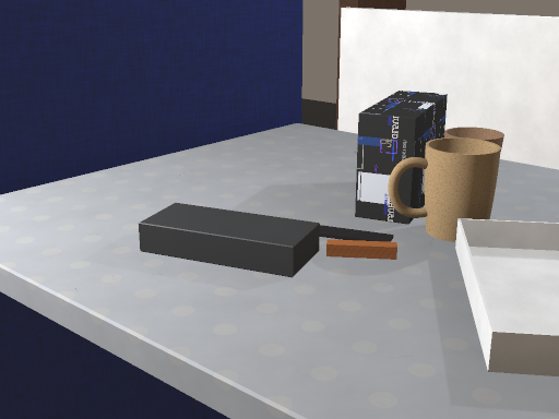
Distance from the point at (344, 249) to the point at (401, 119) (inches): 6.0 in
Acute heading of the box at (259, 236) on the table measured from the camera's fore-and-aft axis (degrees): 67 degrees
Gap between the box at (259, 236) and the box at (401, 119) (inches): 4.3 in
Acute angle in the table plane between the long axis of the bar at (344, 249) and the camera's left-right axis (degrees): 7 degrees
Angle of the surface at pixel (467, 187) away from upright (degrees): 3 degrees
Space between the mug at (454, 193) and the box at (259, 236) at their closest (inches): 3.4 in
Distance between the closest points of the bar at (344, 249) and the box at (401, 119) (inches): 3.4 in
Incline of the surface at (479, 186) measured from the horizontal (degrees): 87 degrees
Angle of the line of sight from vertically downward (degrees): 71 degrees
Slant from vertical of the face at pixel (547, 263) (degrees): 90 degrees
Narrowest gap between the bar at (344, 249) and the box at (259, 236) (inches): 0.3 in
